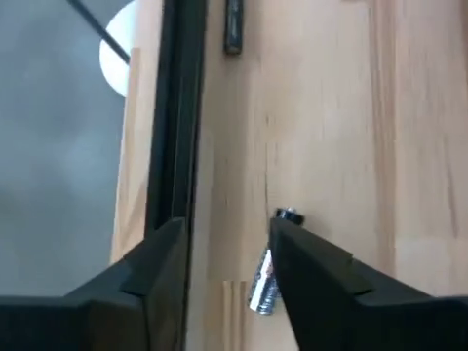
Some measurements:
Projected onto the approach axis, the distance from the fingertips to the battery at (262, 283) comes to 30 millimetres.
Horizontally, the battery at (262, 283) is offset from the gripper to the right.
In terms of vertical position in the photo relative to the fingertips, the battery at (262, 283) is further down.
